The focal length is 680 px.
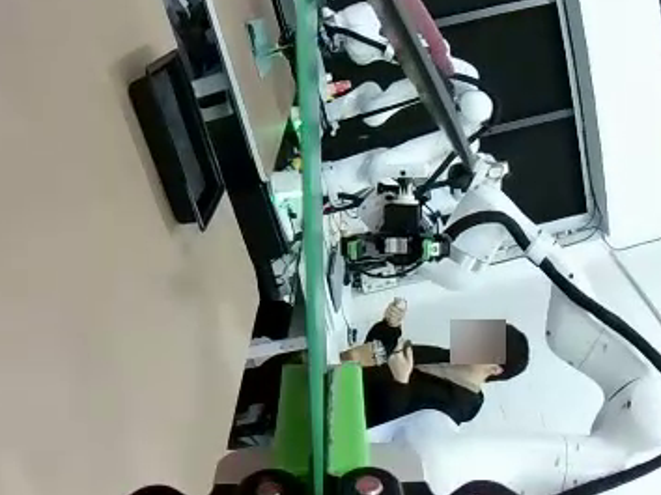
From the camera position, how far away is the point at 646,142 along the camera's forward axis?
4.576m

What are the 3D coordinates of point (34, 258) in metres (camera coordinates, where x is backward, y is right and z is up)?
(-0.428, -0.200, -0.009)

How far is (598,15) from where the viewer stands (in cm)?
416.8

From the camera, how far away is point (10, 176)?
41.4 cm

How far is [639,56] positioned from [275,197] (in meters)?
3.527

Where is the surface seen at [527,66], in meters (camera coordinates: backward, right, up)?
(-4.593, 1.413, 1.288)

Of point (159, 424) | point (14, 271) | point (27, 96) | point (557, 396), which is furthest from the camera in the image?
point (557, 396)

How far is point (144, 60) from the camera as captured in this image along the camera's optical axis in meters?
0.726

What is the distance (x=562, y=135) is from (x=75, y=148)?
4.775m

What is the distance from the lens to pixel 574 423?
141.98 inches

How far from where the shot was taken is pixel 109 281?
53.1 centimetres

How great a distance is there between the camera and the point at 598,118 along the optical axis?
177.44 inches

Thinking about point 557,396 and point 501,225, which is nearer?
point 501,225

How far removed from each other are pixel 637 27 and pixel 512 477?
13.886 ft

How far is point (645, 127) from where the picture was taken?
14.839 ft

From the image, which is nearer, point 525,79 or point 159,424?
point 159,424

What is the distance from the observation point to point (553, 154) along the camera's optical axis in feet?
16.046

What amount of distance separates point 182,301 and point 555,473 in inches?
22.00

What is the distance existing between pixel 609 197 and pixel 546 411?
1868mm

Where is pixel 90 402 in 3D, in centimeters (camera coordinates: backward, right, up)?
(-45.5, -17.1, -11.2)

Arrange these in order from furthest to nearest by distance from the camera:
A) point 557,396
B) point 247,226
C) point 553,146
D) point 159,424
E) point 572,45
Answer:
point 553,146, point 572,45, point 557,396, point 247,226, point 159,424

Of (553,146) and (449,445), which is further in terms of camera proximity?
(553,146)

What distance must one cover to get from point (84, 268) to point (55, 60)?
0.563 feet
